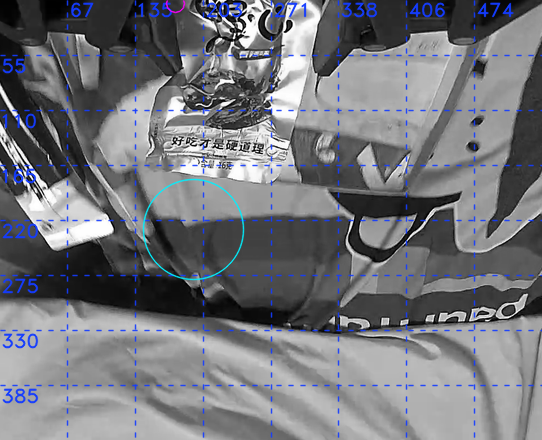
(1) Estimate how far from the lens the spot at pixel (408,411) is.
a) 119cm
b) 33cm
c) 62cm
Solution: c
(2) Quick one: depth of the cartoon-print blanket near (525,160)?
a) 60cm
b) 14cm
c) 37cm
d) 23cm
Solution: c
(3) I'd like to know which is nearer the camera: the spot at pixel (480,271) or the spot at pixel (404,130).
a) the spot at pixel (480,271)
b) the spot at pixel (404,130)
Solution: b
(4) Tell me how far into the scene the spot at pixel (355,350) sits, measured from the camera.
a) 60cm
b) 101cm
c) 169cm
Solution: a
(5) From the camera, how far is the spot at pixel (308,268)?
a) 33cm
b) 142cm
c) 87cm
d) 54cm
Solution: d
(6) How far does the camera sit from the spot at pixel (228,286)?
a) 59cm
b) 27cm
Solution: a
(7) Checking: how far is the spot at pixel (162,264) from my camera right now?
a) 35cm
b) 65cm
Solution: b
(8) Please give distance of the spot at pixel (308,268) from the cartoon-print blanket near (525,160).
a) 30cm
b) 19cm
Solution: a
